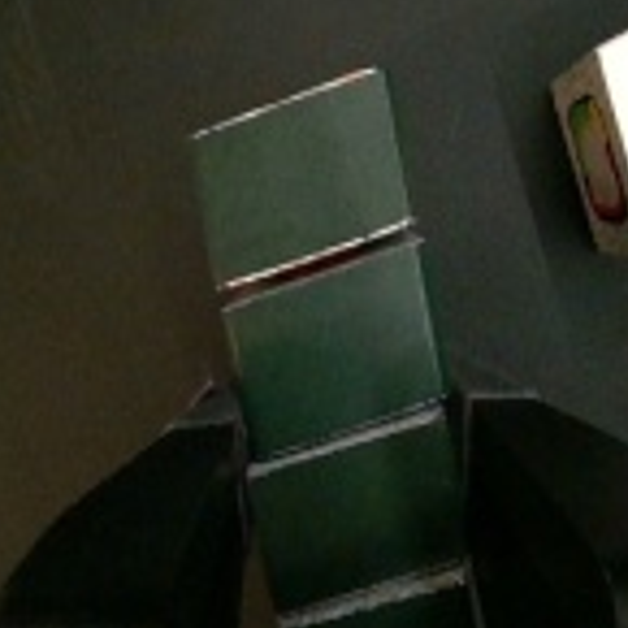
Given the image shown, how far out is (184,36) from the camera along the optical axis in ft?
0.660

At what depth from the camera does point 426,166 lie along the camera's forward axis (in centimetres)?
19.8

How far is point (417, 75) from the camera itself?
0.646 ft

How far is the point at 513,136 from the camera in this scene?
19.5cm

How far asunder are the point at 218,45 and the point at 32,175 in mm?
65

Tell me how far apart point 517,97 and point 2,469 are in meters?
0.178

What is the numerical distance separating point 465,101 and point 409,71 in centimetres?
1.8

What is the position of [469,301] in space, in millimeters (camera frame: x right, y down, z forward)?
(46, -3, 199)

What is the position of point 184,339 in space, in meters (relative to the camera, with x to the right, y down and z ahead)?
(-0.039, 0.006, 0.206)

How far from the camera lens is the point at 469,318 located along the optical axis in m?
0.199

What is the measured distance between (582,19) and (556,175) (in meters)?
0.034

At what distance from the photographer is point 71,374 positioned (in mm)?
210

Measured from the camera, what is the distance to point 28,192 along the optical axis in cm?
20.8

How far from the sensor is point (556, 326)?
197 millimetres

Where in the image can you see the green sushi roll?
(314, 214)
